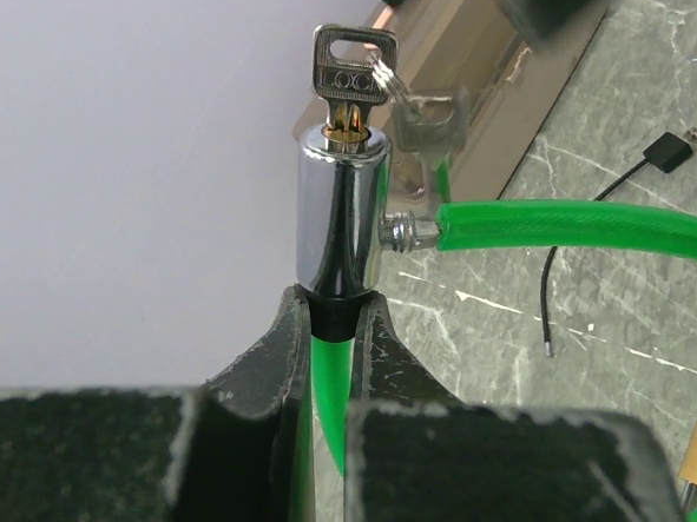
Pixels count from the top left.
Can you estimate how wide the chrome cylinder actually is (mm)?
roughly 20 mm
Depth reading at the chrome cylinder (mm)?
roughly 110 mm
